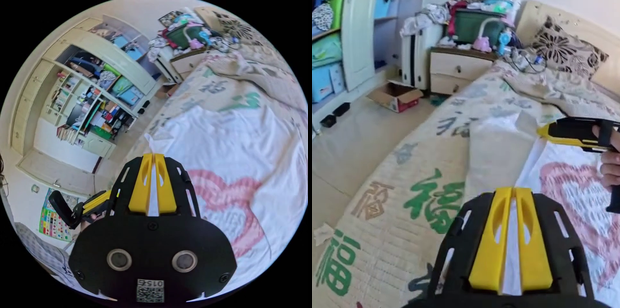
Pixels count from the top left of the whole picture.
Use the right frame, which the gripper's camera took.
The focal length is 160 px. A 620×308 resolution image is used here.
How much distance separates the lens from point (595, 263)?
151 millimetres

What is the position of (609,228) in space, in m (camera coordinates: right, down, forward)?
(0.255, 0.130, 0.192)

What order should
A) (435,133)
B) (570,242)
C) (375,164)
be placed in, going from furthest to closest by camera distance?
(375,164), (435,133), (570,242)

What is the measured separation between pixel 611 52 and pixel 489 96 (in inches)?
56.69

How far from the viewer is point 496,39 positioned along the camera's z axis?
3.623ft

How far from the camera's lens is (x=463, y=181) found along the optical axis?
27.8 centimetres

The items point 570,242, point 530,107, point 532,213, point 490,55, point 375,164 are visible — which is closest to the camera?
point 570,242

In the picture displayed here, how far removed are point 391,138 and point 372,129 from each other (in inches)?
9.79

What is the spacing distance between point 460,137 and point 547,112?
32.8cm

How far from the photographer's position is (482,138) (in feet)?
1.171

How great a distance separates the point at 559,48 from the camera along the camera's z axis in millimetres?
932

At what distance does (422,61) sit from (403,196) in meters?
1.346

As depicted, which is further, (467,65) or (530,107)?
(467,65)

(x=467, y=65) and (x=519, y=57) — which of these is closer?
(x=519, y=57)

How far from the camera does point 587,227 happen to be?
7.84 inches

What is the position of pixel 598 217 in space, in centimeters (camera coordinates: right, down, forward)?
(24.0, 11.1, 21.1)

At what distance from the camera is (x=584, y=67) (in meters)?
0.934

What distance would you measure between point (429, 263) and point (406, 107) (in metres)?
1.351

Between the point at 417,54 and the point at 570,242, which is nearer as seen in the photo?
the point at 570,242

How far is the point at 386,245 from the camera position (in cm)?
19.5

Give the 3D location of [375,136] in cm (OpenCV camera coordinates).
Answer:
(-64.9, -14.1, 110.8)

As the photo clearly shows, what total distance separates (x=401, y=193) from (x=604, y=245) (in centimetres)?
35.7

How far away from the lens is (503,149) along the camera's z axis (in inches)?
12.99
